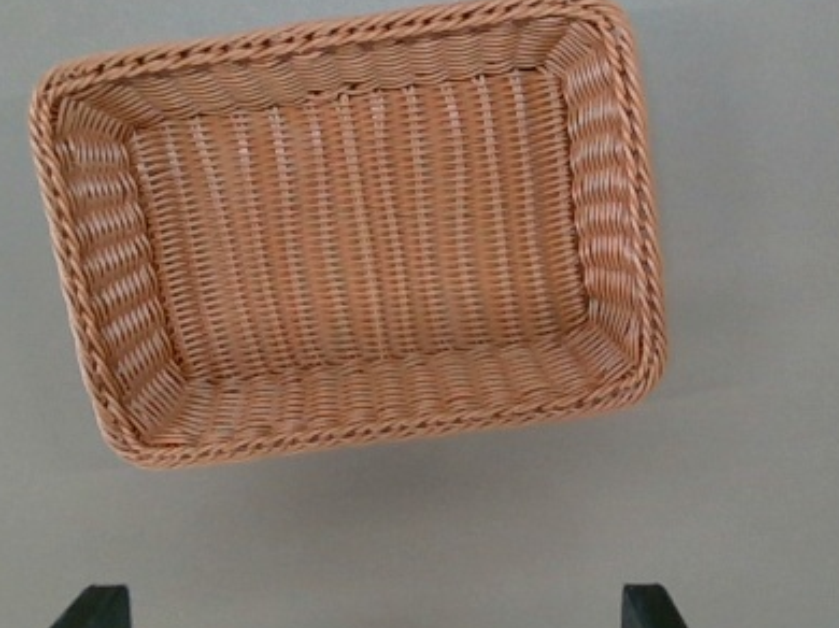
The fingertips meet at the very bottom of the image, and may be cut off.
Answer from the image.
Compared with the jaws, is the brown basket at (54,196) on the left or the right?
left
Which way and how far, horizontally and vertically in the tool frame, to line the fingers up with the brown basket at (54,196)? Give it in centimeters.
left: 20.3 cm and up: 8.7 cm
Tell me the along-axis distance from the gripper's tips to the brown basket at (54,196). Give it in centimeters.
31.3 cm
